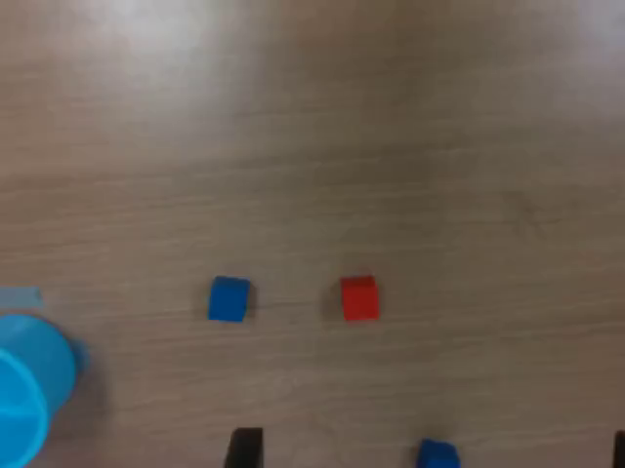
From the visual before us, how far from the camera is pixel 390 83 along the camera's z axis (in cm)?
42.2

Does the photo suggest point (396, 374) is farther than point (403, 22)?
Yes

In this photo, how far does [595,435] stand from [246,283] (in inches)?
11.82

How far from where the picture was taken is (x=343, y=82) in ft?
1.384

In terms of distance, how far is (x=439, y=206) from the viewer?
440 millimetres

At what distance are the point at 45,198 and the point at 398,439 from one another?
1.068ft

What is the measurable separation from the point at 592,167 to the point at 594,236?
0.051 meters

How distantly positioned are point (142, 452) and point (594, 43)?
0.454 metres

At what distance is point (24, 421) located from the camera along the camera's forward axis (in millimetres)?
456

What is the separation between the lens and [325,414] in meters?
0.472

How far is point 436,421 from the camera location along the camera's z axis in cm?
47.3

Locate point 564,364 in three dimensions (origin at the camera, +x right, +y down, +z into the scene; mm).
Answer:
(195, 99, 464)

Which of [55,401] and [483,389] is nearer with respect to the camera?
[55,401]

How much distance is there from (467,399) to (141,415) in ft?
0.838

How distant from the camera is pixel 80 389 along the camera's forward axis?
46.7 cm

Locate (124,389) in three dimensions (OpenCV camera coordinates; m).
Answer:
(-0.145, 0.120, 0.467)

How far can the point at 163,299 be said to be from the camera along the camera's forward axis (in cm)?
45.3

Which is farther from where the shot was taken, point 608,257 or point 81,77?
point 608,257

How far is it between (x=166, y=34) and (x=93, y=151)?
0.098m

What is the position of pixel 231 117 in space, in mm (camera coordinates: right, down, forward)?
(-57, -85, 426)

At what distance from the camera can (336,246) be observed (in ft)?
1.460
